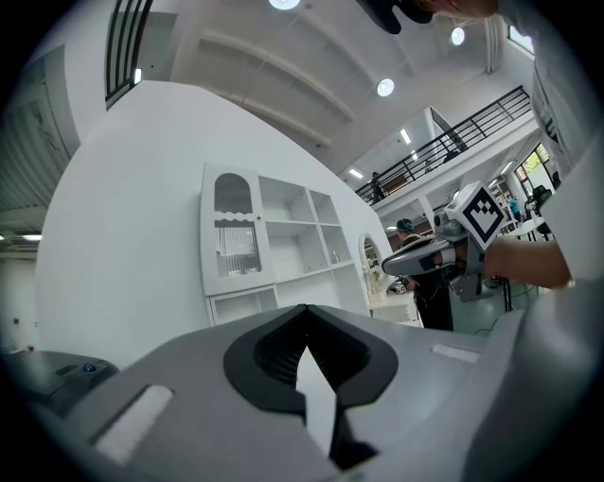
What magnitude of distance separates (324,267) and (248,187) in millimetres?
654

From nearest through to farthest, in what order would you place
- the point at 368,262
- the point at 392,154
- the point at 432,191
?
1. the point at 368,262
2. the point at 432,191
3. the point at 392,154

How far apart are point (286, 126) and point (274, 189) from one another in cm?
387.8

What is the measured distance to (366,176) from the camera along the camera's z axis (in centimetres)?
542.4

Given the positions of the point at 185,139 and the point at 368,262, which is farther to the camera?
the point at 368,262

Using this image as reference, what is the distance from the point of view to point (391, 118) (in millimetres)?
3185

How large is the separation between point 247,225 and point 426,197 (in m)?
4.19

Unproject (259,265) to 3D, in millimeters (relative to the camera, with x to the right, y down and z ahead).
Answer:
(-180, 104, 593)

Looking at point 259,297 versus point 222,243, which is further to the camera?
point 259,297

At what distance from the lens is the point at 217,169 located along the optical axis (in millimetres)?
609

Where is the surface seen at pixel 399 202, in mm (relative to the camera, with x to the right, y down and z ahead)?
(2667, -1056, 3407)

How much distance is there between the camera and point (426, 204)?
2.78 meters

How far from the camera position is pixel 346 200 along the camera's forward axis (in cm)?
185.0

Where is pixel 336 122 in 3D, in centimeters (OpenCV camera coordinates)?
(107.1, -372.5, 362.7)

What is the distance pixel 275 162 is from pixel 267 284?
1.16 m

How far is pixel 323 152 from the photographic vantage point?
14.492 ft

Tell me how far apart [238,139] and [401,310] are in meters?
2.14

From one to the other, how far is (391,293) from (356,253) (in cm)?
61.8

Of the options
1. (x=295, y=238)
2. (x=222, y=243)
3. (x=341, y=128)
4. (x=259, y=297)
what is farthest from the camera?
(x=341, y=128)

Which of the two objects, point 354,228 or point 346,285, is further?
point 354,228

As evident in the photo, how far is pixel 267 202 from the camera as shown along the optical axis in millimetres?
1036

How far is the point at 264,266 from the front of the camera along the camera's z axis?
0.60 m

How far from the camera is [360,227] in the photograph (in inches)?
71.95
